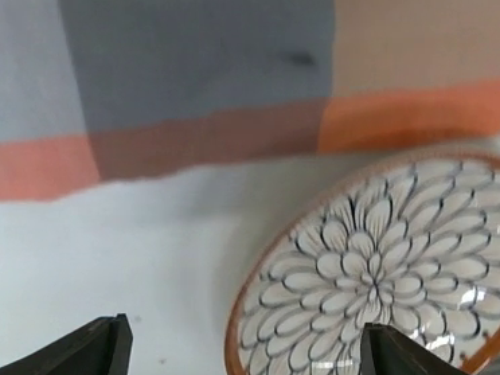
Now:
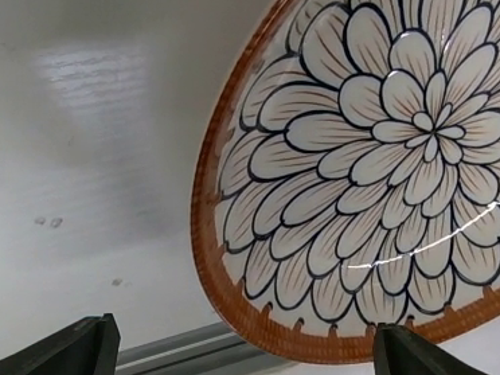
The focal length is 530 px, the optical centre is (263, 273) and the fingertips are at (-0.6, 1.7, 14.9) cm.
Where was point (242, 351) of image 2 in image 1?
out of view
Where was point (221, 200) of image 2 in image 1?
[243, 317]
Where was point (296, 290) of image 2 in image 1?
out of view
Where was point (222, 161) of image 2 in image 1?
[248, 295]
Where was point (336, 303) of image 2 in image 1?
out of view
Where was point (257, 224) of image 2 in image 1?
[260, 332]
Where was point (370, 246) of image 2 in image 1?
[332, 353]
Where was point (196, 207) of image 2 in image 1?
[231, 319]
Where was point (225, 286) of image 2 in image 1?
[237, 368]
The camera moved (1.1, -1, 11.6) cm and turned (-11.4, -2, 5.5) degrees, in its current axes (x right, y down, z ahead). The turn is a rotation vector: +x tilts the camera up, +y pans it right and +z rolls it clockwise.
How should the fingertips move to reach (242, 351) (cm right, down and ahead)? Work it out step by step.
Match in image 1: out of view, so can't triangulate
Depth ≈ 27.5 cm
Right of the camera = (x - centre x) × depth / focal length = (242 - 263) × 27.5 / 530 = -1.1 cm
Down from the camera = (y - centre y) × depth / focal length = (351 - 273) × 27.5 / 530 = 4.0 cm
Offset = (right, down, depth) - fingertips = (-1.1, 4.0, 27.5) - (-0.6, 1.7, 14.9) = (-0.5, 2.3, 12.6) cm
Would closing now pinch that exact spot? no
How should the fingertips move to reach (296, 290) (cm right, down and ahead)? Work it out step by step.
Match in image 1: out of view, so can't triangulate
Depth ≈ 22.1 cm
Right of the camera = (x - centre x) × depth / focal length = (296 - 263) × 22.1 / 530 = 1.4 cm
Down from the camera = (y - centre y) × depth / focal length = (290 - 273) × 22.1 / 530 = 0.7 cm
Offset = (right, down, depth) - fingertips = (1.4, 0.7, 22.1) - (-0.6, 1.7, 14.9) = (2.0, -1.0, 7.2) cm
Would closing now pinch that exact spot? no
